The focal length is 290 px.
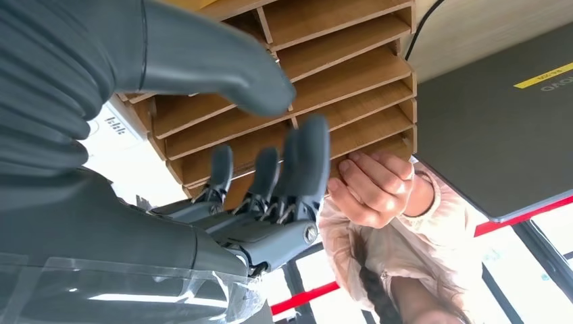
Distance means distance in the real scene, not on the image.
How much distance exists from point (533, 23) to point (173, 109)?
431 mm

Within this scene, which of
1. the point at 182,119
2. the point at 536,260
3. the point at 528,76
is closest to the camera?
the point at 182,119

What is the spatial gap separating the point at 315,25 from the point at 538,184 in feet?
0.602

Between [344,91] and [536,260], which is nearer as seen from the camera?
[344,91]

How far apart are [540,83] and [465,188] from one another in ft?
0.565

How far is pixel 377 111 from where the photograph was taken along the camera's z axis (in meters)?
0.229

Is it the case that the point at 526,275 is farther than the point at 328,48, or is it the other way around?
the point at 526,275

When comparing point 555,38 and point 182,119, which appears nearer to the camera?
point 182,119

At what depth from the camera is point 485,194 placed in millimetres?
204

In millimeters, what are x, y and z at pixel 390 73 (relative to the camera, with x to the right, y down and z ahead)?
(78, -69, 217)

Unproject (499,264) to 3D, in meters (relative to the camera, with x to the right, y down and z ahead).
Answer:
(2.117, 0.974, 2.849)

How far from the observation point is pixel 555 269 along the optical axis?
102.68 inches

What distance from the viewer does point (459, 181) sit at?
22.4 cm

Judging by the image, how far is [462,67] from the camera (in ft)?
1.226

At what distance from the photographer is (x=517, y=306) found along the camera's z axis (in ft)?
8.747

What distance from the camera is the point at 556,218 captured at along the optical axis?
284.4 cm

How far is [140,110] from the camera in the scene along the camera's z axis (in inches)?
7.43

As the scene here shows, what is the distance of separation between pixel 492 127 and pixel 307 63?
0.185 meters

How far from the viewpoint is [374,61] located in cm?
22.5

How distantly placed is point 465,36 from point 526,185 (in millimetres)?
220

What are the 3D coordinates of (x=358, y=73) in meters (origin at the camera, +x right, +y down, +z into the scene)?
(0.056, -0.071, 0.222)

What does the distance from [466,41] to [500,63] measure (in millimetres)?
51

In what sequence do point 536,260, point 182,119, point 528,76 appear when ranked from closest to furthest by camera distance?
point 182,119
point 528,76
point 536,260
